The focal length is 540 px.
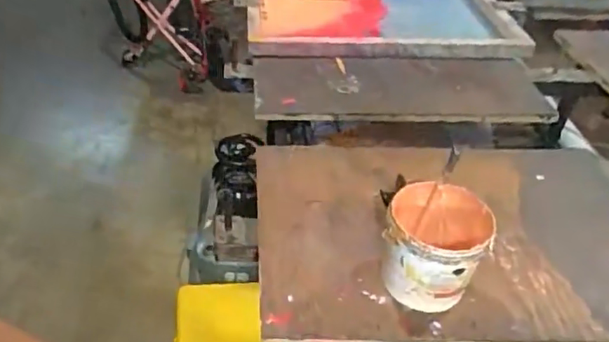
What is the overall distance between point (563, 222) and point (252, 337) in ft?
2.505

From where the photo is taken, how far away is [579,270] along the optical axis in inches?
34.42

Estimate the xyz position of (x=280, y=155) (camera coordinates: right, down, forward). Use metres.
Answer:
(-0.045, -0.028, 0.973)

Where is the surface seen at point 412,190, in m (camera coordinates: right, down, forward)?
(0.145, 0.026, 0.763)

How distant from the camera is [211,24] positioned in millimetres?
2745

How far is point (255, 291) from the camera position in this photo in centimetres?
150.3

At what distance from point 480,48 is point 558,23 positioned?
491 mm

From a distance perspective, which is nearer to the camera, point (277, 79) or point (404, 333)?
point (404, 333)

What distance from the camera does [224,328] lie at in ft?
4.632

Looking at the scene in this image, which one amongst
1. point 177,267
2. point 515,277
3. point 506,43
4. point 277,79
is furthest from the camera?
point 177,267

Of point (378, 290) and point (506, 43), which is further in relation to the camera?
point (506, 43)

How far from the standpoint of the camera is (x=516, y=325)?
0.741 metres

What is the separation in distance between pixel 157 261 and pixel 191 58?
132.5 centimetres

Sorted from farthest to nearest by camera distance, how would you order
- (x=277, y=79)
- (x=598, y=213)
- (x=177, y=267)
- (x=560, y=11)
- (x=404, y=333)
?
1. (x=177, y=267)
2. (x=560, y=11)
3. (x=277, y=79)
4. (x=598, y=213)
5. (x=404, y=333)

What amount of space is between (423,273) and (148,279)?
148.2 cm

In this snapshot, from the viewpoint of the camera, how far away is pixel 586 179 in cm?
101.3

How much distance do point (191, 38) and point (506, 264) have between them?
2353 millimetres

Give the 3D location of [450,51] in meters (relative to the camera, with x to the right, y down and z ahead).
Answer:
(0.345, -0.290, 1.352)

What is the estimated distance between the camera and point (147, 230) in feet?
6.638

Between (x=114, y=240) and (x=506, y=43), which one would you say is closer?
(x=506, y=43)

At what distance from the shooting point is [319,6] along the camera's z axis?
158.0 centimetres

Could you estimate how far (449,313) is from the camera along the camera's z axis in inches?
29.11

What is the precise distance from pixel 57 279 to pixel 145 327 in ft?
1.470
